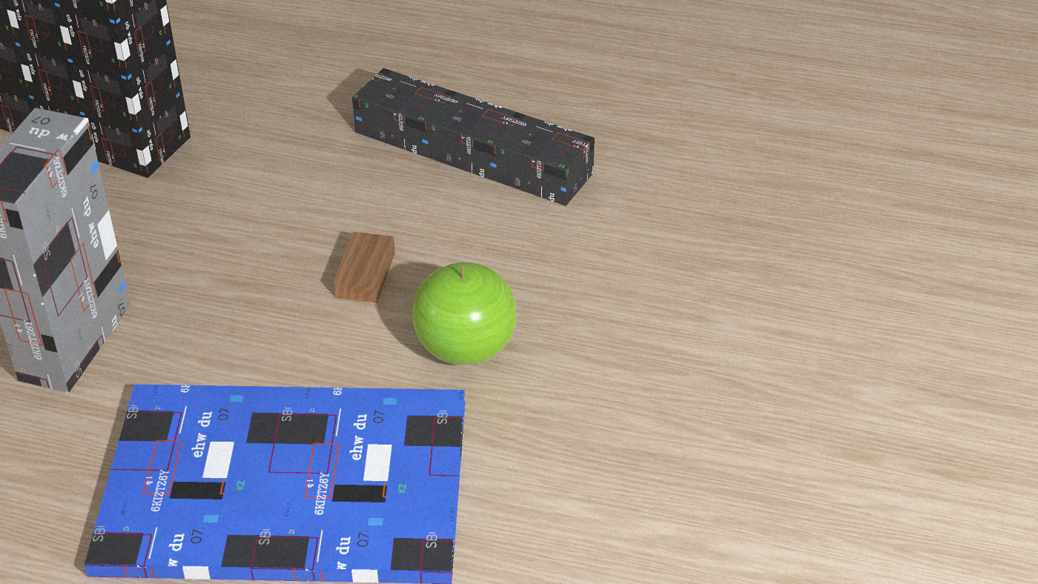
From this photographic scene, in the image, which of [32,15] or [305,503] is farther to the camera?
[32,15]

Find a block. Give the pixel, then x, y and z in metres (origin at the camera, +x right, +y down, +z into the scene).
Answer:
[364,267], at (-0.114, -0.018, 1.222)

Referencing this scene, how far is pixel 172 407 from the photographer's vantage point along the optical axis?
1.127 metres

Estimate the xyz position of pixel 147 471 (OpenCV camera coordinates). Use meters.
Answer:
(-0.243, 0.118, 1.085)

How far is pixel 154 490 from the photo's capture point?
1.073 metres

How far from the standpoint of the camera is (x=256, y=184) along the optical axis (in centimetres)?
132.1

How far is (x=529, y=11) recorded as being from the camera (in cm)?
150.0

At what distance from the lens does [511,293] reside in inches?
45.37

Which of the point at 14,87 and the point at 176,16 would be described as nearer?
the point at 14,87

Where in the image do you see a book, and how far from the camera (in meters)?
(283, 485), 1.075 meters

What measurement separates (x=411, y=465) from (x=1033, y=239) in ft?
1.704

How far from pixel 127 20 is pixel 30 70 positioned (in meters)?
0.121

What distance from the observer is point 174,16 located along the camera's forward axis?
4.915 feet

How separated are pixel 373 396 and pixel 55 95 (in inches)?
15.55

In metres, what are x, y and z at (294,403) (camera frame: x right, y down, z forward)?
(-0.153, 0.076, 1.129)

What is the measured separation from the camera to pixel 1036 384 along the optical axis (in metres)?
1.153

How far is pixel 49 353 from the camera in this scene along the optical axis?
3.706 ft

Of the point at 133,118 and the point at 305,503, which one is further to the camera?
the point at 133,118

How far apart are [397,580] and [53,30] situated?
1.728 ft
